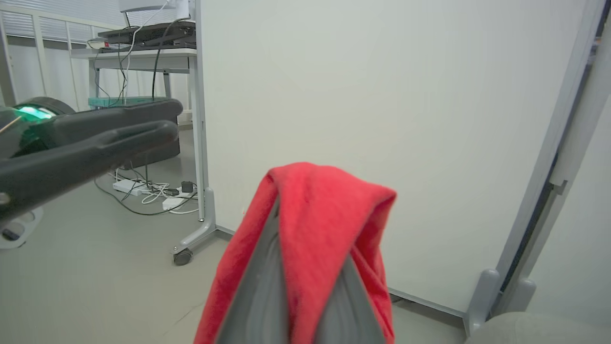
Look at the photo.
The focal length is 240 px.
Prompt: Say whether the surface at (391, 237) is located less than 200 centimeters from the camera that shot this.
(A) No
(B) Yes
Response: B

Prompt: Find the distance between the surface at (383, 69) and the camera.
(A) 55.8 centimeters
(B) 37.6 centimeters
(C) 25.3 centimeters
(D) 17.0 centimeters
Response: A

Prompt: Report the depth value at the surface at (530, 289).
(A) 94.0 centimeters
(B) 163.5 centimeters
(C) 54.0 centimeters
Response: C

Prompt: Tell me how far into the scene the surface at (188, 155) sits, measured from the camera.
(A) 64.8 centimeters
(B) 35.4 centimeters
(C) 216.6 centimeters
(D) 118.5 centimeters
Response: C

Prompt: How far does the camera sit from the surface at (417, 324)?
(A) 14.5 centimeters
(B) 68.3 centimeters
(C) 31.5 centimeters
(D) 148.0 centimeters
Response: B

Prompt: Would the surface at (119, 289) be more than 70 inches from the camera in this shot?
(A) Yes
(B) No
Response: B

